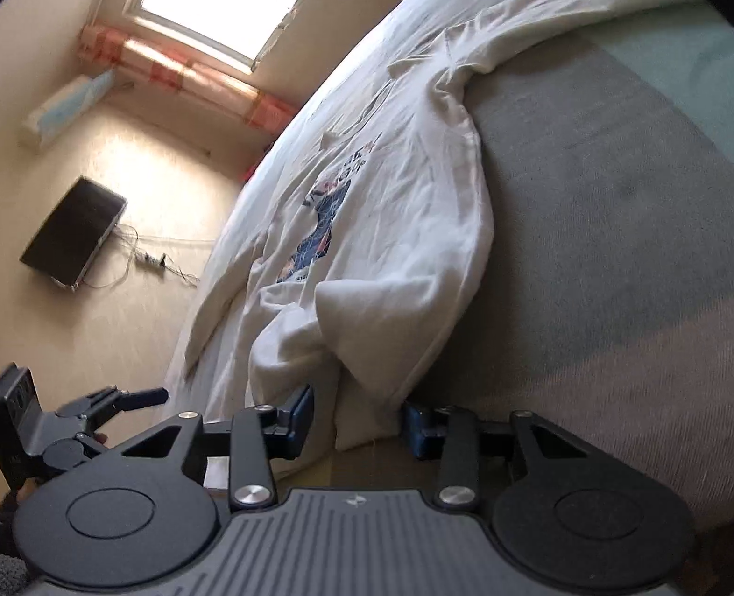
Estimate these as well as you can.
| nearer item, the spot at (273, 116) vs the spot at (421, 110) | the spot at (421, 110) |
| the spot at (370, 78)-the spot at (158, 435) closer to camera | the spot at (158, 435) |
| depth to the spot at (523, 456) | 0.065 m |
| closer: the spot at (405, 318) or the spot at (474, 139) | the spot at (405, 318) |
